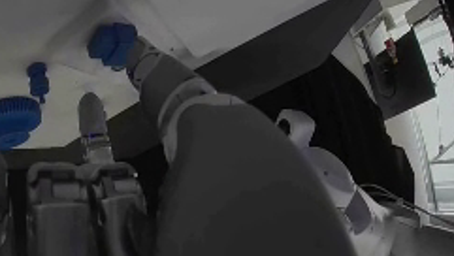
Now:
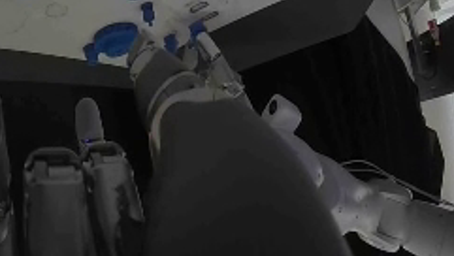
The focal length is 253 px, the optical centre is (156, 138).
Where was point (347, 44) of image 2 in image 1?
[306, 76]
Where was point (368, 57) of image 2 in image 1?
[328, 86]
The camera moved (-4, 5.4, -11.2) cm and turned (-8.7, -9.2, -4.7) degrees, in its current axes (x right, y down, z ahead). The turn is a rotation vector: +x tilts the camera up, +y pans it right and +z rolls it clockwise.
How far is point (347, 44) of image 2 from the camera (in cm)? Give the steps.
Match in image 1: (306, 76)
Lens distortion: too large to triangulate
Estimated depth: about 113.6 cm
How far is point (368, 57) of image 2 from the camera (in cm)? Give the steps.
Match in image 1: (328, 86)
Lens distortion: too large to triangulate
Estimated depth: about 112.5 cm
